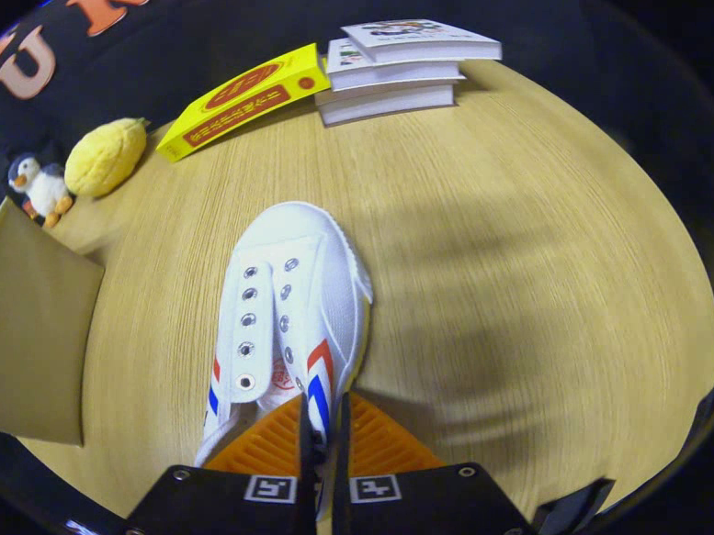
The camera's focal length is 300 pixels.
Say how far the yellow book at pixel (243, 101) is from the yellow plush at pixel (105, 156).
Answer:
260 mm.
Say how far the wooden table at pixel (506, 283) is from the white canvas shoe at pixel (288, 300).
Answer:
130 mm.
Say how far pixel (93, 144) is from pixel (218, 311).
Answer:
423 mm.
Say how far pixel (156, 451) is from pixel (559, 384).
Answer:
275 mm.
